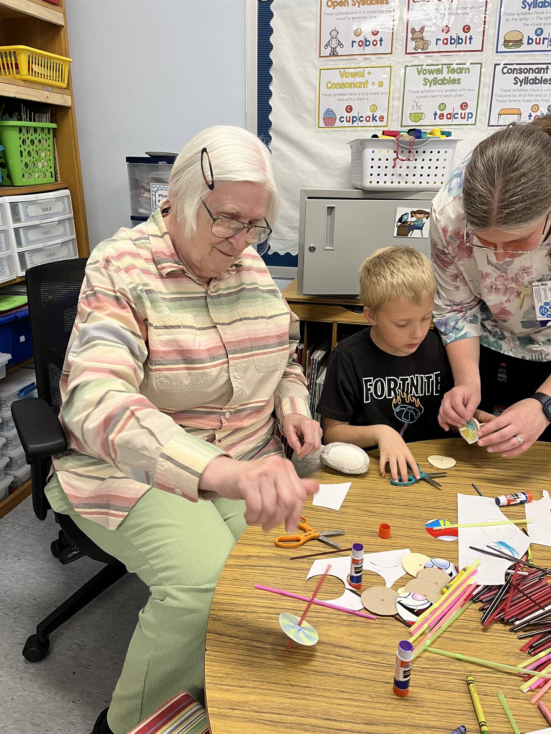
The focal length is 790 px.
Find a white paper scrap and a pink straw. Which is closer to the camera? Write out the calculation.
White paper scrap: pixel (487, 538), depth ≈ 102.1 cm
Pink straw: pixel (314, 601), depth ≈ 91.3 cm
Depths: 91.3 < 102.1
Answer: pink straw
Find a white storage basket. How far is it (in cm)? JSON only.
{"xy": [404, 172], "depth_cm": 185.3}
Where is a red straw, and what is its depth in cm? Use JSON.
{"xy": [311, 603], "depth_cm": 90.2}
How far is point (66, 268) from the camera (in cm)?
138.9
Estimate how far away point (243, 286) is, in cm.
127.5
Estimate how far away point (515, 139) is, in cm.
108.7
